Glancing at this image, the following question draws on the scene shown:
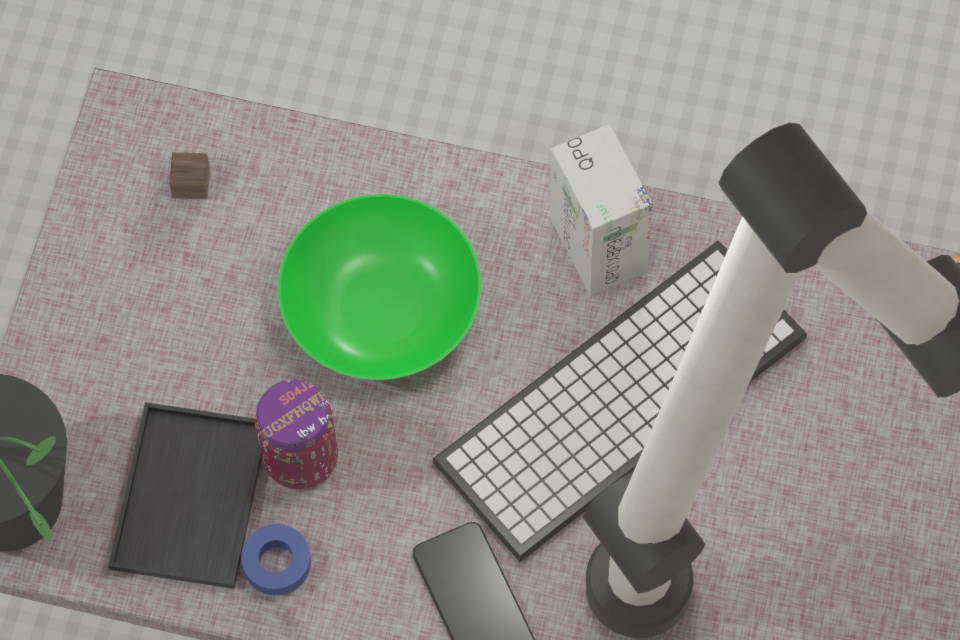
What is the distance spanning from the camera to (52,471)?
9.396 ft

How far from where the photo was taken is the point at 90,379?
119.86 inches

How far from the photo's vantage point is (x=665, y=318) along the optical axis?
3042 mm

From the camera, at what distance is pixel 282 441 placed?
2.896 m

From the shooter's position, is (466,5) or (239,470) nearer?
(239,470)

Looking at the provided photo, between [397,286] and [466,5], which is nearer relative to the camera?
[397,286]

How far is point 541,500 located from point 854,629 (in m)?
0.314

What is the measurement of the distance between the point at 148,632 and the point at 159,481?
62.4 cm

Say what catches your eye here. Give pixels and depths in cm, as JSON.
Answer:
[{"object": "jar", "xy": [296, 434], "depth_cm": 289.8}]

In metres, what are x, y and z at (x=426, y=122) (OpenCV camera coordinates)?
(-0.065, -0.240, 3.840)

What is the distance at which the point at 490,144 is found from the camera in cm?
382.7

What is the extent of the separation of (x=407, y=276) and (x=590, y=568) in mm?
358

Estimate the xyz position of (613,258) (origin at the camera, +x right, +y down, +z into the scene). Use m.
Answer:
(0.127, -0.059, 3.014)

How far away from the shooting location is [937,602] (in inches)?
115.75

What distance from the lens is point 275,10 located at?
390.6 cm

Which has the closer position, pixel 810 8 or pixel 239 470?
pixel 239 470

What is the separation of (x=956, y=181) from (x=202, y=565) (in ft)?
4.074

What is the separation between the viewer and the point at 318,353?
9.894 ft
